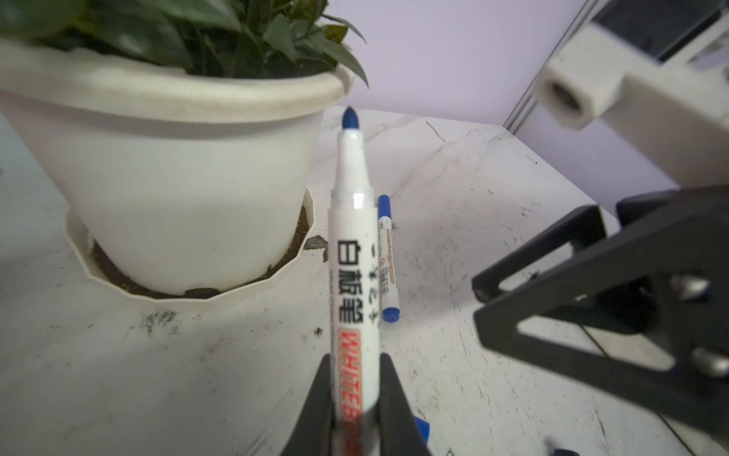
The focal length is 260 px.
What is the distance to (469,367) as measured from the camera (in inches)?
7.79

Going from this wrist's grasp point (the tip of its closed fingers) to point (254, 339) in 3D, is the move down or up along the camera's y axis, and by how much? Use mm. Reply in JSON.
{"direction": "down", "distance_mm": 19}

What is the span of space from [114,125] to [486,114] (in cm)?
71.1

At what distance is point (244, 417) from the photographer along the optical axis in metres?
0.14

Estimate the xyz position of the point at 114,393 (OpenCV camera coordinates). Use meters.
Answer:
(-0.125, 0.081, 0.132)

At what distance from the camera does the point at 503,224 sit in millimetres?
349

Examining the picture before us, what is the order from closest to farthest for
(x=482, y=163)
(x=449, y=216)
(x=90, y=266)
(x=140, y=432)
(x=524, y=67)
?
1. (x=140, y=432)
2. (x=90, y=266)
3. (x=449, y=216)
4. (x=482, y=163)
5. (x=524, y=67)

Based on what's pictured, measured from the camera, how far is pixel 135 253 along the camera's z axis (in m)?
0.13

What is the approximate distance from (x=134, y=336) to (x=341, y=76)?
7.00 inches

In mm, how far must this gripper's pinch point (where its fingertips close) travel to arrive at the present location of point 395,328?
115

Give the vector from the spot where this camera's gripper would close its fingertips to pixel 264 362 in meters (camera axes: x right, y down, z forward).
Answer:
(-0.058, 0.030, 0.067)

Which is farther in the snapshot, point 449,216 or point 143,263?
point 449,216

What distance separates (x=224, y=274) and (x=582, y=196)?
0.63 m

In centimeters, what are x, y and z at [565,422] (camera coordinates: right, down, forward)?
(15.5, 13.8, 19.1)

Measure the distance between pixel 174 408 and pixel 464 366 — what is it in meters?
0.19

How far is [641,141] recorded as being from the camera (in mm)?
109

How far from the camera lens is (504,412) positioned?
0.601 ft

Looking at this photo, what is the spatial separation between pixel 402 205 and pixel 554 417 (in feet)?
0.71

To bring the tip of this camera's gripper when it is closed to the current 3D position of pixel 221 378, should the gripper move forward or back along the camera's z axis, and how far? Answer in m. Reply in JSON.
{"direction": "forward", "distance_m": 0.055}

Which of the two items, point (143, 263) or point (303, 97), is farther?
point (143, 263)

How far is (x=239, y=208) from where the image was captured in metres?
0.13

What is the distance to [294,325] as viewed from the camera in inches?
7.11

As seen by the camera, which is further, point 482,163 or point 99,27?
point 482,163

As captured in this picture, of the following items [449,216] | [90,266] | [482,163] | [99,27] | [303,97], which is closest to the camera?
[99,27]

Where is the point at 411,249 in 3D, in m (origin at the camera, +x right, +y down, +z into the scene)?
(0.056, 0.024, 0.266)

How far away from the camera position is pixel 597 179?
545mm

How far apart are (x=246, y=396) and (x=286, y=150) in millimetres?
131
